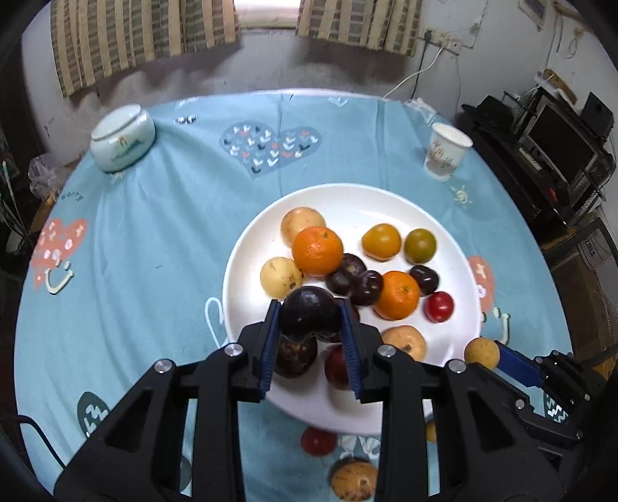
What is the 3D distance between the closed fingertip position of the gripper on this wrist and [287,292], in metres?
0.07

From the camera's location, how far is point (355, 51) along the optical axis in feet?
2.39

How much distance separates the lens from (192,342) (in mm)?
190

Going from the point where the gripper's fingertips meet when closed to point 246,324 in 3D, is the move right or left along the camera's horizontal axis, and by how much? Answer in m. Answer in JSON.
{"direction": "left", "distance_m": 0.053}

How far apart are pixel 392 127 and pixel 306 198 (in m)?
0.31

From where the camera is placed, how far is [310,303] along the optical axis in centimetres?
10.9

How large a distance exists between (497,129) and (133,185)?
4.244 feet

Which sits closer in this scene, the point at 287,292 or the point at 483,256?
the point at 287,292

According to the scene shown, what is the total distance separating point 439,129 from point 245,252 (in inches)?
13.36

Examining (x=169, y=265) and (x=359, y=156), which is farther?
(x=359, y=156)

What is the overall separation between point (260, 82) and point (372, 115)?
647mm

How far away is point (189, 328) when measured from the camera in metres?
0.20

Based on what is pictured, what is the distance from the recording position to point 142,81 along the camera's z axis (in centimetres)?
63.8

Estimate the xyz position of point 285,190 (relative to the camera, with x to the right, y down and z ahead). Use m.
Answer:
(-0.031, -0.071, 0.304)

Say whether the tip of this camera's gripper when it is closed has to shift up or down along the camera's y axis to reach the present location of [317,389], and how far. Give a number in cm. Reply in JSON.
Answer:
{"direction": "down", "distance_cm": 8.7}

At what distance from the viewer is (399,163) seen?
0.36 metres

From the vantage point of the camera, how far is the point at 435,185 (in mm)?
340

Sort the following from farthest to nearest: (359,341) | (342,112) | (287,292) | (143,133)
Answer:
(342,112)
(143,133)
(287,292)
(359,341)

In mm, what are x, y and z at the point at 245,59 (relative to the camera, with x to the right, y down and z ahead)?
(-253, -739, 707)

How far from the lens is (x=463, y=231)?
0.957ft

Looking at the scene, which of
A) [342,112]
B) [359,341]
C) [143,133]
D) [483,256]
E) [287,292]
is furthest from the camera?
[342,112]

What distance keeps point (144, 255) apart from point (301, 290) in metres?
0.22

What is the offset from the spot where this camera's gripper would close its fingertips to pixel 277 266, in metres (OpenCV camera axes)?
(-0.026, -0.017, 0.067)

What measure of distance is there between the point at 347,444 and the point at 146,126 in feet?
1.73

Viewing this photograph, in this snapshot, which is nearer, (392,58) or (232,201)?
(232,201)

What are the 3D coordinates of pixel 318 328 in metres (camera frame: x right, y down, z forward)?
(0.004, 0.040, 0.108)

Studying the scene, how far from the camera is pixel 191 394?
6.3cm
